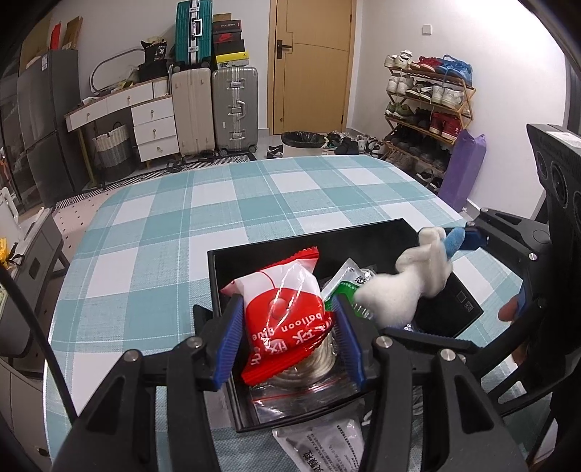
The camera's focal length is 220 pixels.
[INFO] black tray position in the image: (224,276)
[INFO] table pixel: (163,236)
